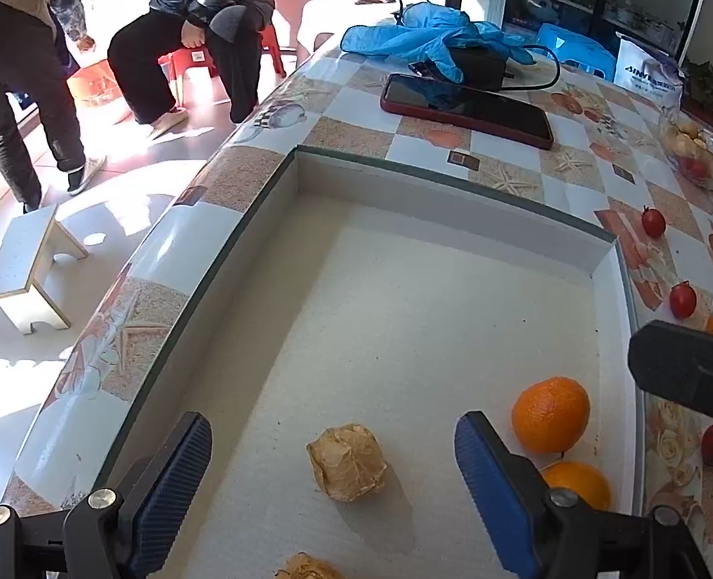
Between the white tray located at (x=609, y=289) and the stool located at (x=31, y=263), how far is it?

98.1 centimetres.

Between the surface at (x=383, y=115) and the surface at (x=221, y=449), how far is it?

28.8 centimetres.

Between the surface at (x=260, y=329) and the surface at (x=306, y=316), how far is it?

2.3 centimetres.

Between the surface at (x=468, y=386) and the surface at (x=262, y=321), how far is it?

10.4 centimetres.

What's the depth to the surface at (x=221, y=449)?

15.0 centimetres.

